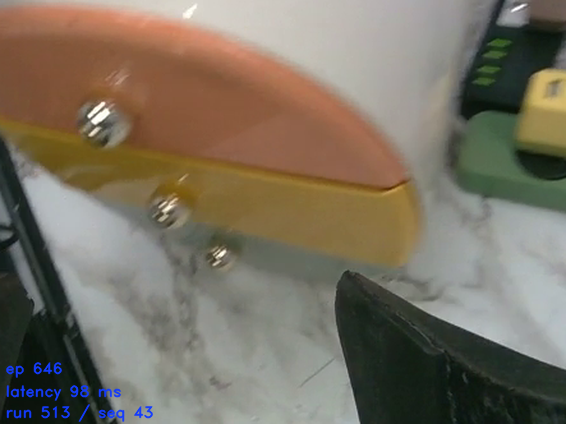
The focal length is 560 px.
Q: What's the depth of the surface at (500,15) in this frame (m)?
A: 0.410 m
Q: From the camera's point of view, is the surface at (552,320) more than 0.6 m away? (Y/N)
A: N
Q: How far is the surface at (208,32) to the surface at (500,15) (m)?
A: 0.305 m
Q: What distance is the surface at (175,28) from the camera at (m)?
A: 0.171 m
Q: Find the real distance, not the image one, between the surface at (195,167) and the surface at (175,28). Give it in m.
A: 0.081 m
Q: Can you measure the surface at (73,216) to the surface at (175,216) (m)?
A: 0.222 m
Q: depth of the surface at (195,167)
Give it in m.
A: 0.242 m
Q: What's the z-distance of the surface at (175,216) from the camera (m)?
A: 0.271 m
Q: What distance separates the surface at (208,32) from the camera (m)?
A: 0.171 m
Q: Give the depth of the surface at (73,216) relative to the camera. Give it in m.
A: 0.454 m
